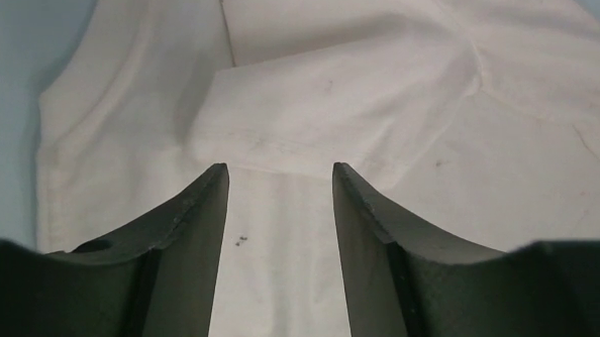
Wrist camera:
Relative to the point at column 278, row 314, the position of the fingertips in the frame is higher.
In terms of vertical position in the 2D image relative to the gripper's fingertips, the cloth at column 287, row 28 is further up.
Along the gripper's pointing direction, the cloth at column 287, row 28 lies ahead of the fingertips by 9.4 centimeters.
